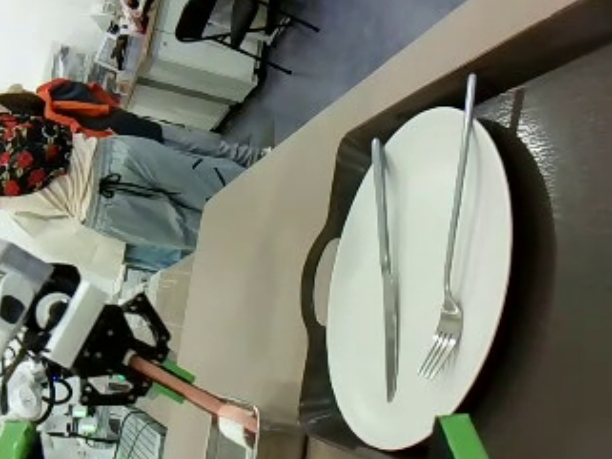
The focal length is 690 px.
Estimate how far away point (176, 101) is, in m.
4.653
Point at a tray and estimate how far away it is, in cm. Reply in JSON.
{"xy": [569, 84], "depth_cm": 38.9}
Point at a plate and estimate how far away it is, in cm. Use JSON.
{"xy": [422, 153], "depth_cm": 52.4}
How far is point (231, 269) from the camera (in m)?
1.065
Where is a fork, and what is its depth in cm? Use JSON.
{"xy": [447, 338], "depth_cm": 45.2}
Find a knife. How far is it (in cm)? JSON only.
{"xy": [378, 157], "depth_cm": 57.7}
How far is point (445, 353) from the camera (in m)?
0.453
